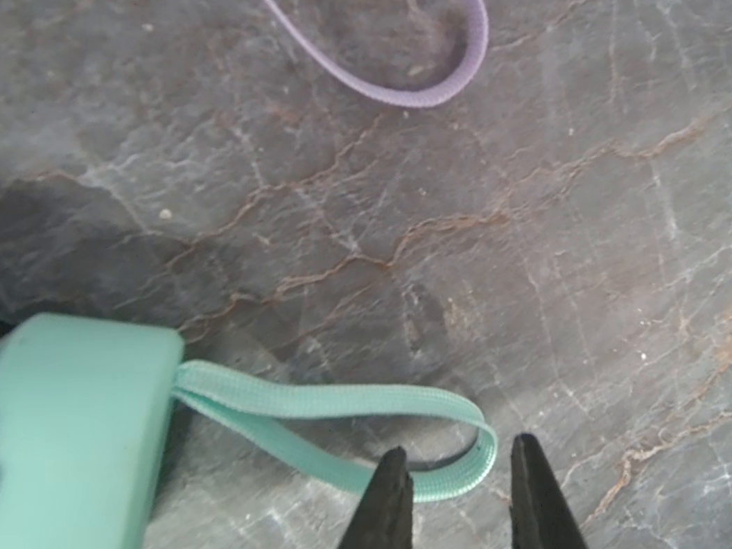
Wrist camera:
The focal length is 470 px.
**Question:** how far is pixel x=471, y=392 from pixel x=633, y=224 in real life
[inches] Tell me briefly.
**Answer:** Pixel x=633, y=224 and pixel x=471, y=392 are 2.4 in apart.

**Question:** Is pixel x=633, y=224 in front of pixel x=378, y=526, as seen from the camera? Return a boolean.
**Answer:** false

**Question:** the depth at pixel x=504, y=440? [inches] Tell me briefly.
**Answer:** Seen from the camera, pixel x=504, y=440 lies at a depth of 5.1 in.

